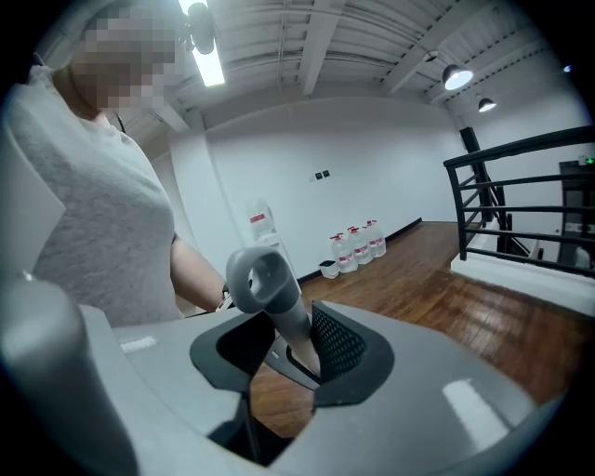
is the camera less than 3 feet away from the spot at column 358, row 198 No.
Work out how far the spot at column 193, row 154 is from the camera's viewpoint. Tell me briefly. Approximately 5.0 feet.
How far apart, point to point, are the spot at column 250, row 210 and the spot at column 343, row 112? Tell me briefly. I get 7.6 feet.
